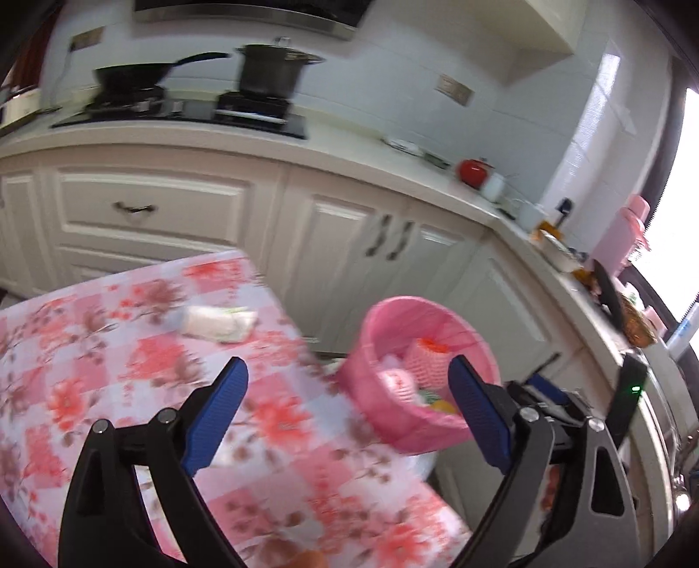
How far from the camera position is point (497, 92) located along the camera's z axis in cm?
87.8

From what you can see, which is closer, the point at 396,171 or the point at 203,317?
the point at 203,317

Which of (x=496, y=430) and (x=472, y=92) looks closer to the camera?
(x=496, y=430)

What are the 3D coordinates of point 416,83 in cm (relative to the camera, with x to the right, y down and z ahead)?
(28.4, -85.2, 85.9)

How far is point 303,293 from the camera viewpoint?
30.69 inches

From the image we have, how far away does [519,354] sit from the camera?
570mm

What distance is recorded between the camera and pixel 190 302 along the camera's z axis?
1.178 ft

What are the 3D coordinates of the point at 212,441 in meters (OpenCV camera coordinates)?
(-0.049, 0.056, 0.077)

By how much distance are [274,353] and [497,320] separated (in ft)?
1.968

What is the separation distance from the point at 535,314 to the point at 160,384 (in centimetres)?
75.0

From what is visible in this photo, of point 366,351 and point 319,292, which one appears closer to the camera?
point 366,351

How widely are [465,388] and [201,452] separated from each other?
0.104 m

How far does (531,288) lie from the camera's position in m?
0.564

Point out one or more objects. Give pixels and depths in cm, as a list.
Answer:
- bin (388,419): 29.8 cm

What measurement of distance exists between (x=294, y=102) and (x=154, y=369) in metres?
1.021

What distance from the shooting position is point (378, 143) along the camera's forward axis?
0.922 m

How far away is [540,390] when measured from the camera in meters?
0.251

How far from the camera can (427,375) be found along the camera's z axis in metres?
0.434
